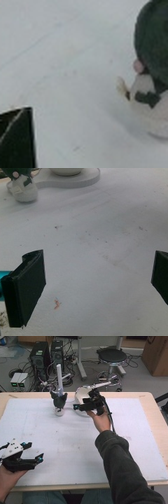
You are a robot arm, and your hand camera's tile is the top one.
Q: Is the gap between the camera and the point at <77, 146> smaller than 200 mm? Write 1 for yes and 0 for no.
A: 0
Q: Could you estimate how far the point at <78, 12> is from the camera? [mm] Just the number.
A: 422
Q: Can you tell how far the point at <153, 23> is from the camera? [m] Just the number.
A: 0.227
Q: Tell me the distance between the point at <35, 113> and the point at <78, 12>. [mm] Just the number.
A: 141
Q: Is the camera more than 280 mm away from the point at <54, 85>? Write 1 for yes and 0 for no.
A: 1
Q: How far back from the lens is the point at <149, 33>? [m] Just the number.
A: 0.228
